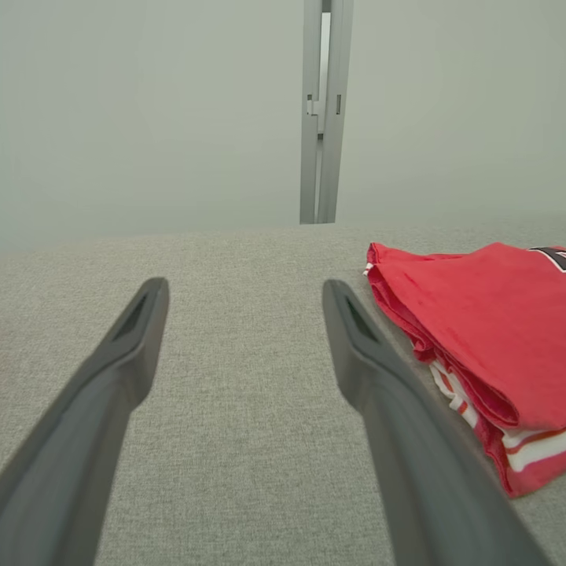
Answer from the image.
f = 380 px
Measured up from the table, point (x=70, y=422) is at 16.2 centimeters.
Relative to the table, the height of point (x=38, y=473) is 16.3 centimeters.
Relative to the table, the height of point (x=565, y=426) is 2.6 centimeters.
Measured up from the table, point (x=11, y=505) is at 16.3 centimeters.
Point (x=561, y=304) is 3.3 centimeters above the table.
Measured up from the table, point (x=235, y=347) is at 0.0 centimeters.
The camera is 21.6 centimeters above the table.
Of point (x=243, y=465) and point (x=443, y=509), point (x=243, y=465) is lower.
